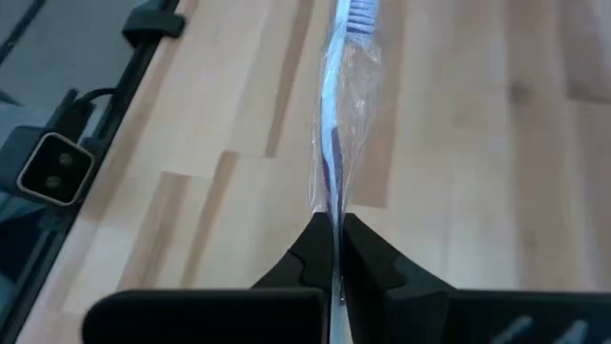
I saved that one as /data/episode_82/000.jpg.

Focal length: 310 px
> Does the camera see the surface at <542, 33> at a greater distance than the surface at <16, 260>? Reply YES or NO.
YES
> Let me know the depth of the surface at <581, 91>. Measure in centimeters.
24.7 centimeters
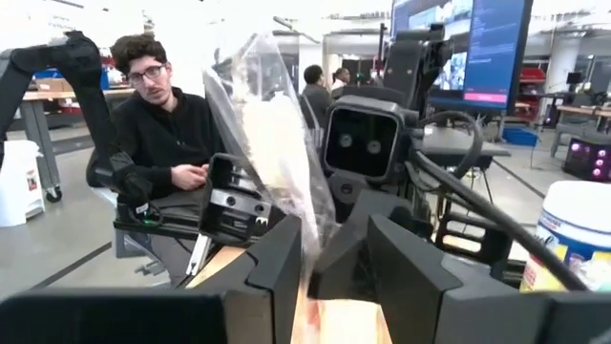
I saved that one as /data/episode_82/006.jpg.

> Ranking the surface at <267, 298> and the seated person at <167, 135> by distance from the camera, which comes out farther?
The seated person at <167, 135>
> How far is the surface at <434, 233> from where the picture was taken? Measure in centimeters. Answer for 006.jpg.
18.4 centimeters
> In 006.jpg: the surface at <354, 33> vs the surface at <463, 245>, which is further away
The surface at <354, 33>
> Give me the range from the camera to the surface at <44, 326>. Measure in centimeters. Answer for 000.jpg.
20.7 centimeters
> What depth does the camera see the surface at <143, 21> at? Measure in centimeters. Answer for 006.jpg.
403.6 centimeters
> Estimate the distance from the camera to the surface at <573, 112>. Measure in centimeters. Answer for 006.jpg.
450.4 centimeters
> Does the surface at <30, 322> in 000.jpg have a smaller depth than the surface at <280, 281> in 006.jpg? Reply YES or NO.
NO
